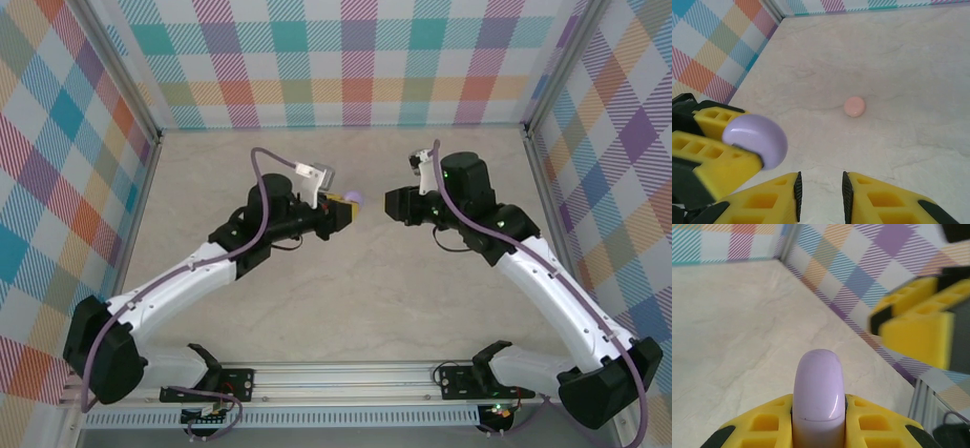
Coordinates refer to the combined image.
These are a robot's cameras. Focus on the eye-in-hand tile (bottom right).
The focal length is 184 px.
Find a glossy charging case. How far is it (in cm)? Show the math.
Location: (817, 387)
Endpoints: (792, 398), (845, 398)
Span in the image = 845 - 792 = 53 px
True span ~ 1.9 cm
Distance from the camera = focal length * true span / span in the image = 184 * 1.9 / 53 = 6.6 cm
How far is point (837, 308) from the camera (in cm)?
76.1
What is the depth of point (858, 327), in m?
0.741
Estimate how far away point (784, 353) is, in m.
0.453
